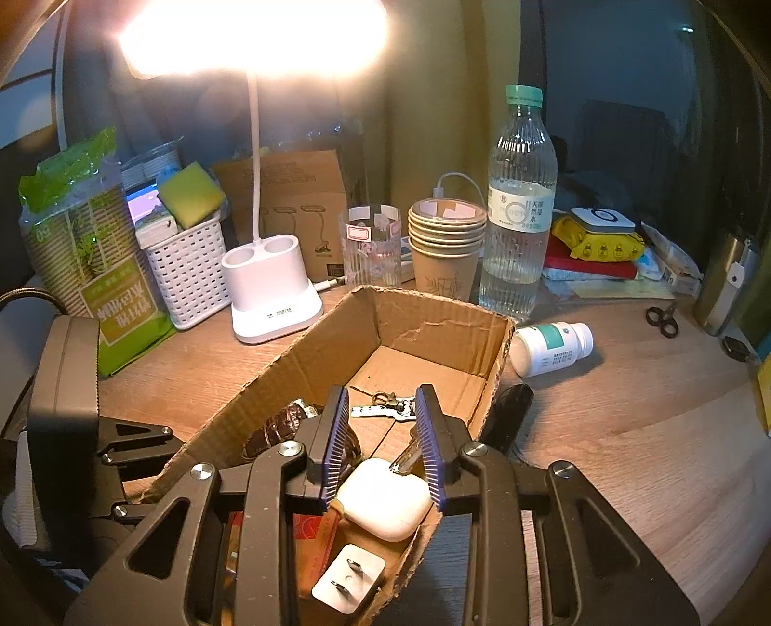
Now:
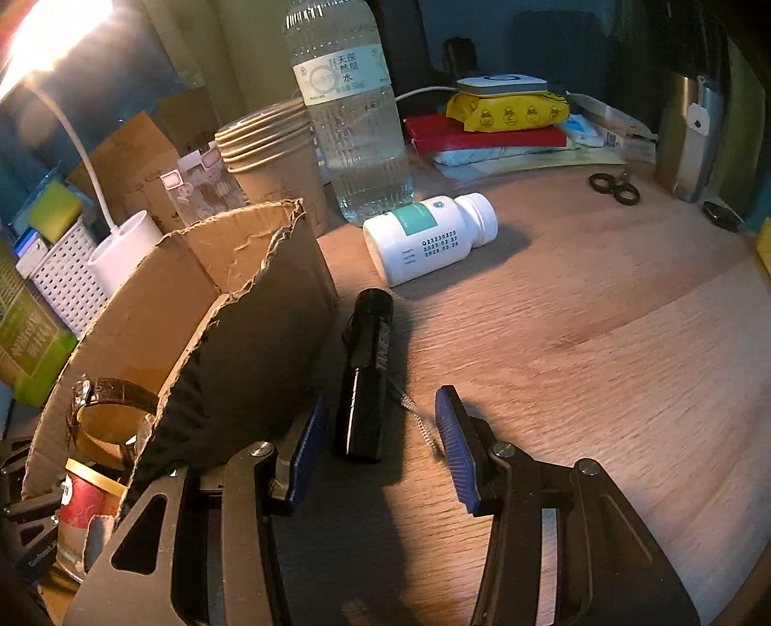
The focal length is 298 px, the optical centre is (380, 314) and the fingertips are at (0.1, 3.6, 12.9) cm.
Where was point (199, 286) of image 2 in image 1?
[368, 335]
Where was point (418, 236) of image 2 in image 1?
[553, 350]
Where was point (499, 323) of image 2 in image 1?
[582, 413]
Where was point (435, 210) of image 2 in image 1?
[564, 334]
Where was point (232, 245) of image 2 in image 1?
[423, 318]
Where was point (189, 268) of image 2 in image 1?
[367, 318]
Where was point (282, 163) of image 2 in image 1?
[461, 260]
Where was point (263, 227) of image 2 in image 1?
[465, 320]
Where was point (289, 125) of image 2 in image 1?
[476, 235]
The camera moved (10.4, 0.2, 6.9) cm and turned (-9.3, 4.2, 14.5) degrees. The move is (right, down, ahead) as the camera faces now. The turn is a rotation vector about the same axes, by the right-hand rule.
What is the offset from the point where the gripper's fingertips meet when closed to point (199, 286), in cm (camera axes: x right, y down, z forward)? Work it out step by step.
In image 1: (368, 335)
Lens distortion: too large to triangulate
Depth by eye ~ 19.0 cm
Right of the camera ~ -13.4 cm
Down from the camera ~ -2.1 cm
Offset = (right, down, depth) - fingertips = (-13.4, -2.1, 19.0) - (0.1, 3.6, 12.9) = (-13.5, -5.7, 6.1) cm
Would closing now pinch that exact spot? no
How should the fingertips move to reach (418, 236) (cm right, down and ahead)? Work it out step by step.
In image 1: (553, 350)
Lens distortion: too large to triangulate
Depth by eye ~ 15.2 cm
Right of the camera ~ 2.0 cm
Down from the camera ~ -4.2 cm
Offset = (right, down, depth) - fingertips = (2.0, -4.2, 15.2) - (0.1, 3.6, 12.9) = (1.9, -7.8, 2.3) cm
Would closing now pinch that exact spot? no
